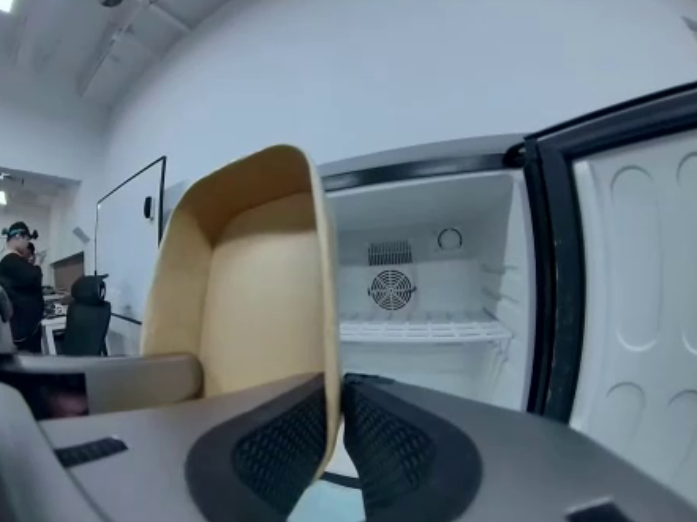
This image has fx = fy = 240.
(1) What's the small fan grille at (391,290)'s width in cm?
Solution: About 8.3 centimetres
